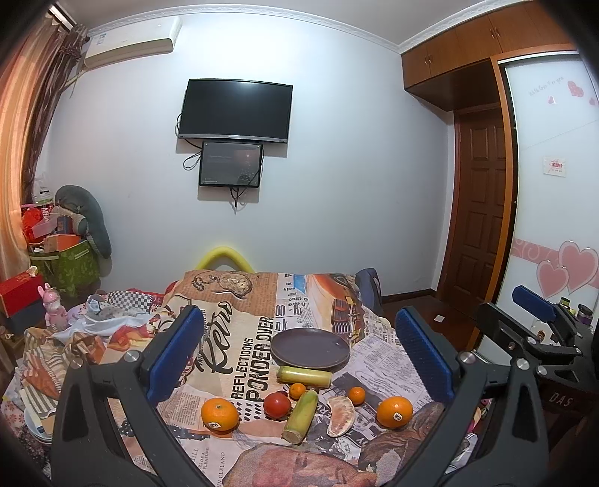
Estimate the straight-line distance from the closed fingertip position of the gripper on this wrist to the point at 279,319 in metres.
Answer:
0.592

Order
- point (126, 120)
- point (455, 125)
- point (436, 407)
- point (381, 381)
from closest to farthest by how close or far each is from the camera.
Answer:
point (436, 407) < point (381, 381) < point (126, 120) < point (455, 125)

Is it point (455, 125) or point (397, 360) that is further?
point (455, 125)

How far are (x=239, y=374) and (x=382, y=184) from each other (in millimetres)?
1764

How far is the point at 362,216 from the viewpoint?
179.5 centimetres

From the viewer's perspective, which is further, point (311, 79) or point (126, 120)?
point (311, 79)

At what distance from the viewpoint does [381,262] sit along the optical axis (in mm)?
1946

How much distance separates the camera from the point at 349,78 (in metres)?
1.509

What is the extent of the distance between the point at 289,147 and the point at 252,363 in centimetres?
141.2

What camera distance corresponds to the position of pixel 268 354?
501mm

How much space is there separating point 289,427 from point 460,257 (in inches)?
89.97

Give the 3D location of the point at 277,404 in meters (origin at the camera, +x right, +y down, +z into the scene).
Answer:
(-0.039, 0.274, 0.316)

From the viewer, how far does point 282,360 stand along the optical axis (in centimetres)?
45.8

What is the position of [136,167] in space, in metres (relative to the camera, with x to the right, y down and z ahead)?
(-1.133, -0.513, 1.232)

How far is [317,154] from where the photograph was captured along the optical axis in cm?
158.5

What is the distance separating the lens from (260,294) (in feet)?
2.582

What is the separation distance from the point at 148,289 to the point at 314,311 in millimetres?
1377

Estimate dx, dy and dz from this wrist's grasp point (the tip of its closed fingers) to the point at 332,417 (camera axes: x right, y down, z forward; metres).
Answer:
(0.056, 0.272, 0.182)

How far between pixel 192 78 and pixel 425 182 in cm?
218.2

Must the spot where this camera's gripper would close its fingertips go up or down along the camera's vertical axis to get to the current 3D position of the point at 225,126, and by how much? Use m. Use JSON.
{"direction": "up", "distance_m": 0.775}

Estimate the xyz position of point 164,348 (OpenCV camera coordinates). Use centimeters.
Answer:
(-5.7, 4.5, 7.7)

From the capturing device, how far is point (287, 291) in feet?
2.716

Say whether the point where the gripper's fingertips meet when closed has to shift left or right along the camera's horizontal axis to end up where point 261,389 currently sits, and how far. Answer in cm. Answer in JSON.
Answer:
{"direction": "left", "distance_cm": 7.7}

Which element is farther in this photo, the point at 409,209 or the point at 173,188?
the point at 409,209

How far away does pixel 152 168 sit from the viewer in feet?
4.188

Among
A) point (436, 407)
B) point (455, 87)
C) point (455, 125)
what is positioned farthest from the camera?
point (455, 125)

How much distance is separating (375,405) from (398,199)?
1.806 meters
